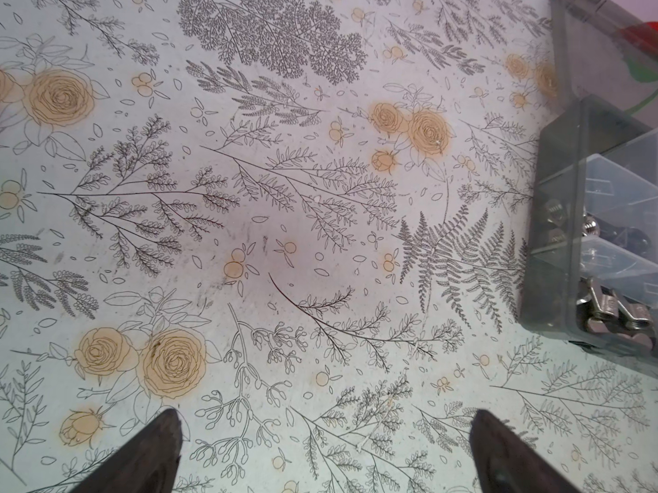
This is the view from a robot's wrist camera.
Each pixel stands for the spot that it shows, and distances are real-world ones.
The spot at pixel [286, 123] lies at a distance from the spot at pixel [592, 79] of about 36.0 cm.
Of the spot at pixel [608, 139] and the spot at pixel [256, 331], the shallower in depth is the spot at pixel [256, 331].
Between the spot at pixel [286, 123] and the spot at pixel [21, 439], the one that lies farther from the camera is the spot at pixel [286, 123].
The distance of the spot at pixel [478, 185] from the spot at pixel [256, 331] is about 22.8 cm.
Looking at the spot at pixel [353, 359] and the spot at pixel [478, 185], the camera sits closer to the spot at pixel [353, 359].
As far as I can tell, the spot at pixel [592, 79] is 34.5 cm from the camera.
